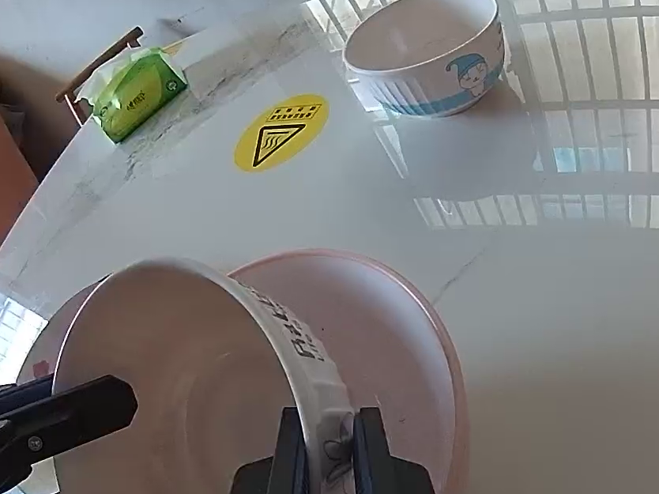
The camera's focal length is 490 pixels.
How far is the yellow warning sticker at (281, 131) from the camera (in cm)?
45.0
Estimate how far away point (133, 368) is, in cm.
17.1
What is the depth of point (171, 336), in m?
0.172
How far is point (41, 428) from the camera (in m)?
0.132
